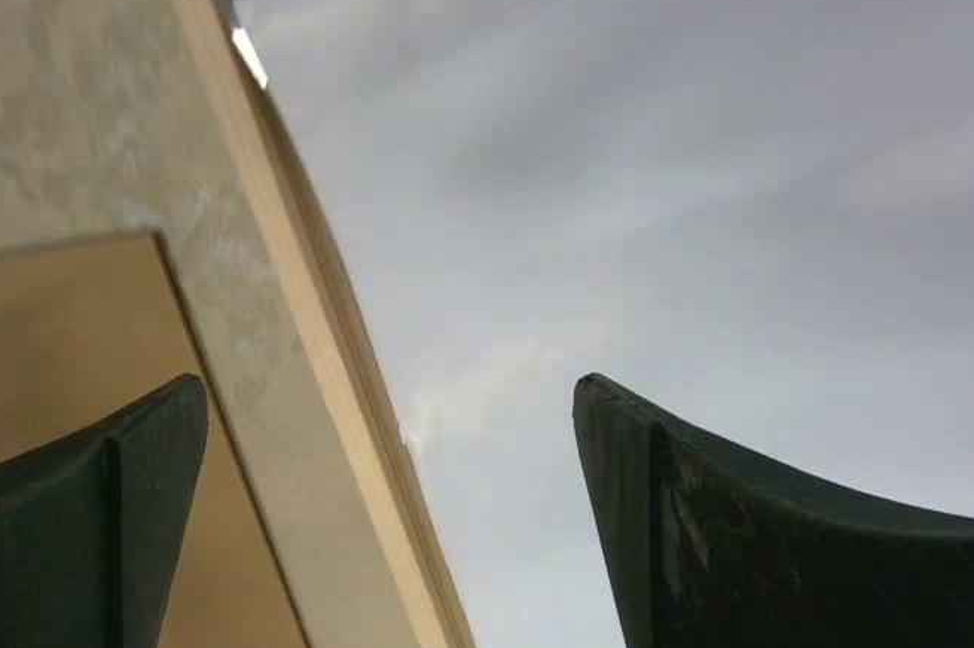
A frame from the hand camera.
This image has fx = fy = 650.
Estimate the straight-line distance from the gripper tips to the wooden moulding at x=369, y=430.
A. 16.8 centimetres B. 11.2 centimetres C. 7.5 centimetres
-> B
